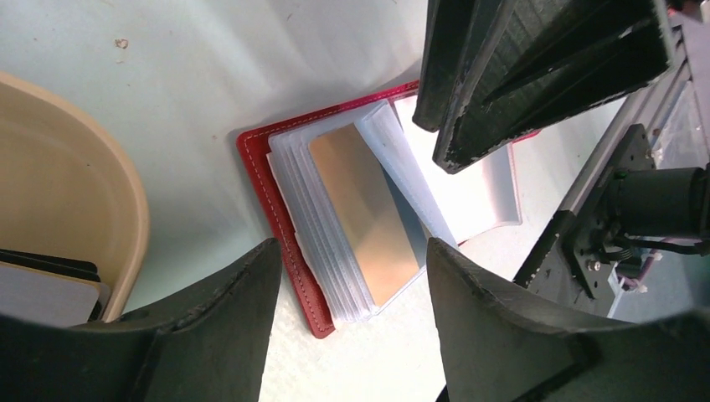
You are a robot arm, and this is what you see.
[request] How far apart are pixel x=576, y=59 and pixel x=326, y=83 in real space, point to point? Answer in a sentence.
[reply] From pixel x=576, y=59 to pixel x=326, y=83 it is 11.2 cm.
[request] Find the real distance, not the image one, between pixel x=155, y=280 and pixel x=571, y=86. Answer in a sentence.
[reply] Measured in 3D, the distance from pixel x=155, y=280 to pixel x=571, y=86 is 17.2 cm.
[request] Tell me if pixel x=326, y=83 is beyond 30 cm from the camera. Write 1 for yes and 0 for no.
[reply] 0
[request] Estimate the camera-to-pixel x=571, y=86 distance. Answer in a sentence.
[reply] Pixel x=571, y=86 lies at roughly 12.6 cm from the camera.
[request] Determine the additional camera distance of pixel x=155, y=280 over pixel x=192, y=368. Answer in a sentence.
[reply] The depth gap between pixel x=192, y=368 and the farther pixel x=155, y=280 is 7.2 cm.
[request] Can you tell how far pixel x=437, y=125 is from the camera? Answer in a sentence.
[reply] Along the camera's viewing axis, pixel x=437, y=125 is 16.8 cm out.
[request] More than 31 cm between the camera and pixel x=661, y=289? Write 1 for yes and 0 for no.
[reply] 1
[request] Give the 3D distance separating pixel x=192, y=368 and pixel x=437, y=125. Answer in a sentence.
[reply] The distance from pixel x=192, y=368 to pixel x=437, y=125 is 13.9 cm.
